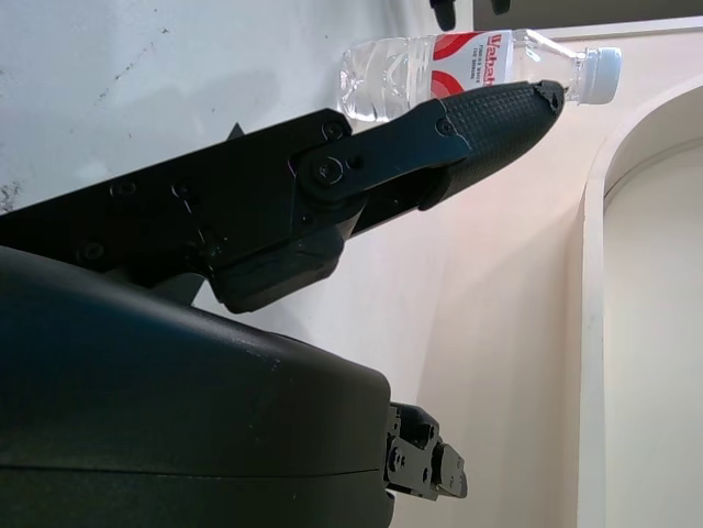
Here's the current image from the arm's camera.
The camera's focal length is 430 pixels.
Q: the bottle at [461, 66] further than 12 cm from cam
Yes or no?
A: yes
